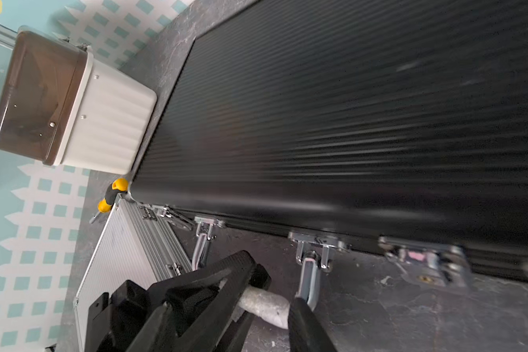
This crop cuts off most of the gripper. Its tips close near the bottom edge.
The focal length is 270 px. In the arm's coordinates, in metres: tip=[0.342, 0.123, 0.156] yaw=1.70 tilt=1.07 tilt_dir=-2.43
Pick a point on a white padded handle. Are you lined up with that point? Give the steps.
White padded handle: at (264, 308)
Where the gripper would land if it went straight down: (370, 307)
Gap right in the picture ≈ -0.026 m
Gap up in the picture ≈ 0.002 m
Picture right, in the arm's axes = (cos(yaw), sin(yaw)) = (cos(1.70), sin(1.70)) = (-0.129, 0.992)
Picture up, in the arm's axes = (-sin(yaw), cos(yaw)) = (-0.992, -0.129)
Move = gap right × picture right + gap up × picture up = -0.026 × (-0.129, 0.992) + 0.002 × (-0.992, -0.129) = (0.001, -0.026) m
Goal = tip + move = (0.342, 0.123) + (0.001, -0.026) = (0.343, 0.097) m
Length of the move = √(0.001² + (-0.026)²) = 0.026 m
Lined up (within 0.02 m)? 0.026 ≥ 0.02, so no
